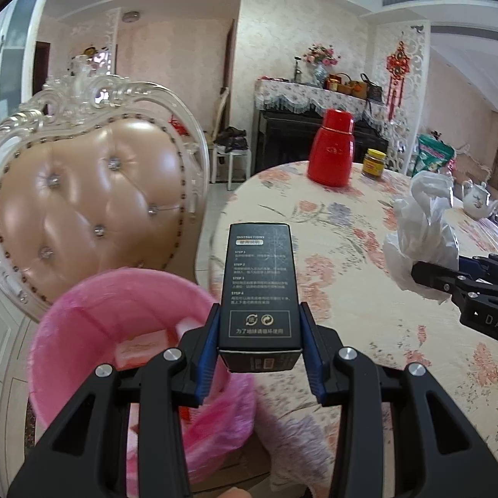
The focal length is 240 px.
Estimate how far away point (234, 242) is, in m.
0.14
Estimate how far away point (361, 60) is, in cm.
204.9
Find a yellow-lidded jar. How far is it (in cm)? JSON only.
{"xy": [374, 163], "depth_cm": 78.7}
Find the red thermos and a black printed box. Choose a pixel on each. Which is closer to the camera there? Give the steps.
Red thermos: at (333, 147), depth ≈ 61.2 cm
Black printed box: at (259, 283), depth ≈ 11.8 cm
Comparison: 11.8 < 61.2
Answer: black printed box
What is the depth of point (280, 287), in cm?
11.8
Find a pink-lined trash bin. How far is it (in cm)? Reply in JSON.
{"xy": [82, 318], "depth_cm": 23.1}
